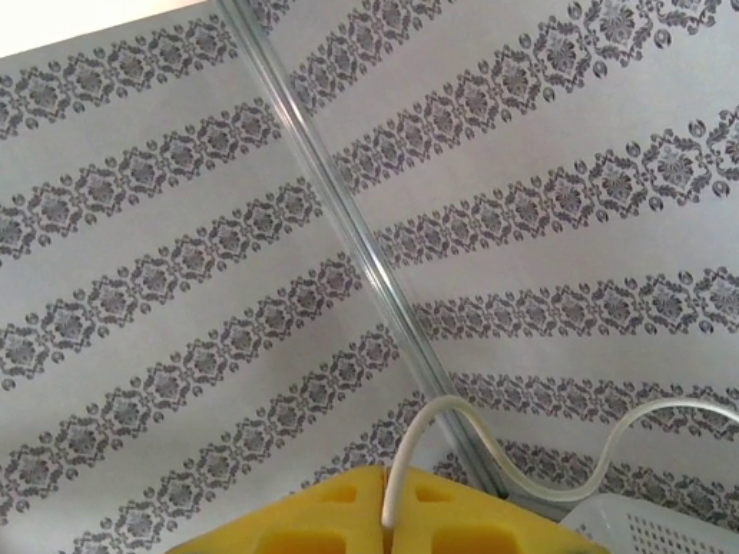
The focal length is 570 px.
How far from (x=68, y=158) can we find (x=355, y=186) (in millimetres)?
396

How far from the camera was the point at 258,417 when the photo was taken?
2.700 feet

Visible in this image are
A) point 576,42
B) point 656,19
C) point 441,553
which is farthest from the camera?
point 576,42

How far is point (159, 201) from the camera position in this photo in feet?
2.552

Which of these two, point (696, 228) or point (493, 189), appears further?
point (493, 189)

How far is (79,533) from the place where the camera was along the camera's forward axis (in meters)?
0.698

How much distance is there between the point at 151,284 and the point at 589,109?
1.903 feet

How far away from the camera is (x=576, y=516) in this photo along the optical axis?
684 millimetres

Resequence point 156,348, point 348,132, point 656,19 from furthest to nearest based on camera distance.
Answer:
point 348,132 > point 156,348 > point 656,19

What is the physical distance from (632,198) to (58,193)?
672 millimetres

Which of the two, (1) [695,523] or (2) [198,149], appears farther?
(2) [198,149]

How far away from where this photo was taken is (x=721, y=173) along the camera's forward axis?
1.523ft

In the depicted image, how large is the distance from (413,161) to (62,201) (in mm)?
453

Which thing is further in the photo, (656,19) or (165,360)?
(165,360)

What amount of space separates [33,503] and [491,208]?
2.165 feet

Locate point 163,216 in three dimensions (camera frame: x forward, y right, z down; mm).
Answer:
(780, -283, -83)

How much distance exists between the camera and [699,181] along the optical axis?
482mm

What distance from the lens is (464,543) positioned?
7.1 cm

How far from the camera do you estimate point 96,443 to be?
71.6cm

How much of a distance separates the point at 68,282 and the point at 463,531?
755 millimetres

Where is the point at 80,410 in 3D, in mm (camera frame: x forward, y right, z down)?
(710, -364, 168)

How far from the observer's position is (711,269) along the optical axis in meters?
0.512

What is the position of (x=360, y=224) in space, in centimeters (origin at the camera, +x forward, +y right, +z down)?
(90.6, -1.5, -8.5)
